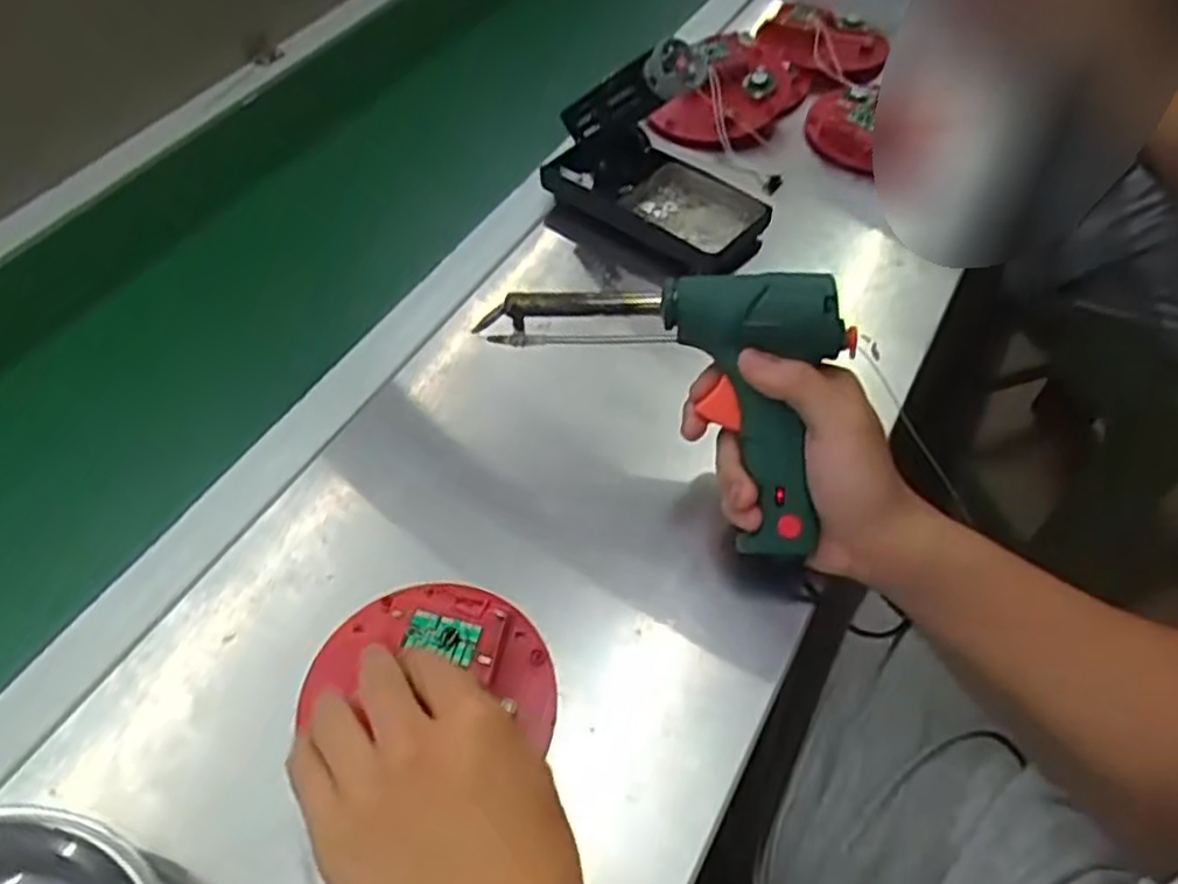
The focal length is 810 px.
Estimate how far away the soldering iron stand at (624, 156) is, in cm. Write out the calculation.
Edges: (602, 80), (730, 273)
True span ≈ 16.5 cm
Span in the image = √((730 − 602)² + (273 − 80)²) = 232 px
Distance from the camera = focal length × true span ÷ span in the image = 810 × 16.5 ÷ 232 = 57.6 cm
